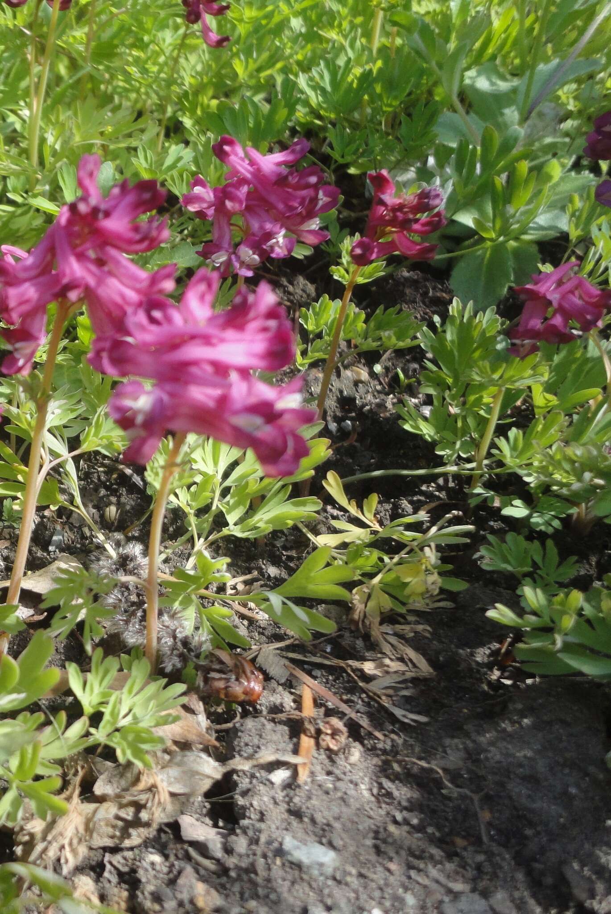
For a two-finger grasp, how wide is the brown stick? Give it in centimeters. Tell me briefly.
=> 0.3 cm or so.
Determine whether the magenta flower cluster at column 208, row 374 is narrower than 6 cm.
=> Yep
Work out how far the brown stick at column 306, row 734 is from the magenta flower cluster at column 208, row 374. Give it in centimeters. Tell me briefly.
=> Somewhere around 11.6 cm.
